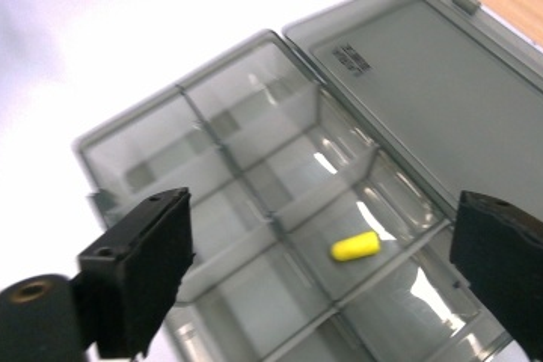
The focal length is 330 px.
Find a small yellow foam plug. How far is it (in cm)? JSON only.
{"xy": [356, 246], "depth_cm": 17.4}
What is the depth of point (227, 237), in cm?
19.2
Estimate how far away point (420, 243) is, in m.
0.153
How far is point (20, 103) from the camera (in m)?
0.244
